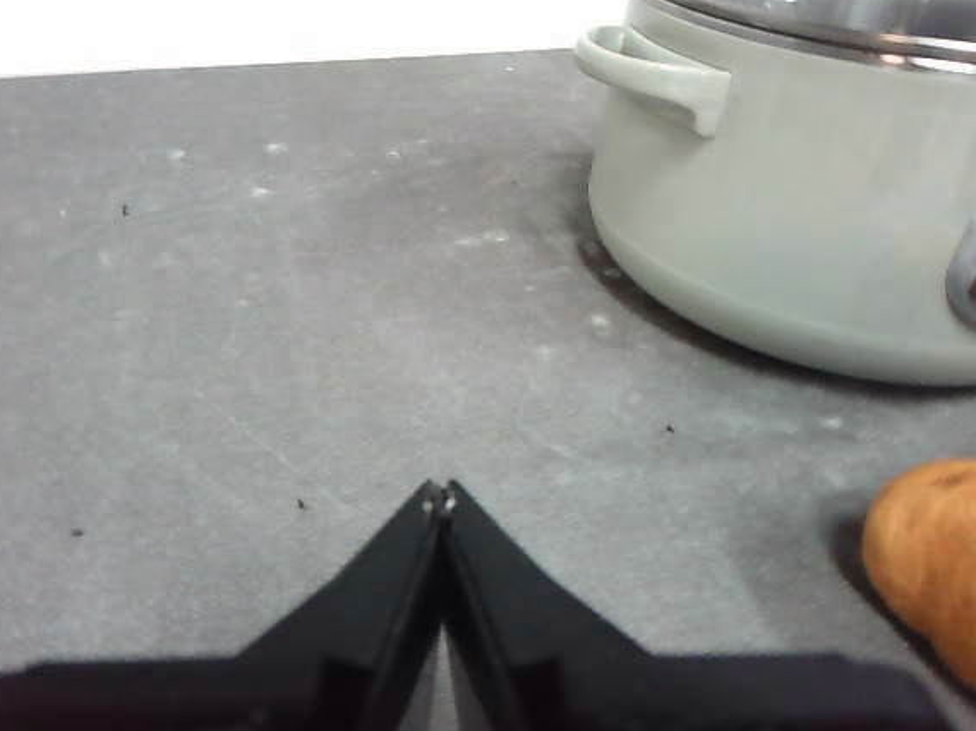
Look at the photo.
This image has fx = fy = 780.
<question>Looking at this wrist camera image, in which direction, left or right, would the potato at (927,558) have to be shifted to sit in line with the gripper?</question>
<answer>left</answer>
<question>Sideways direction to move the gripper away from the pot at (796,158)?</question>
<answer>left</answer>
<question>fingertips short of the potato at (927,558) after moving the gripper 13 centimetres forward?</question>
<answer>No.</answer>
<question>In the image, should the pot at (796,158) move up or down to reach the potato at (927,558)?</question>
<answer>down</answer>
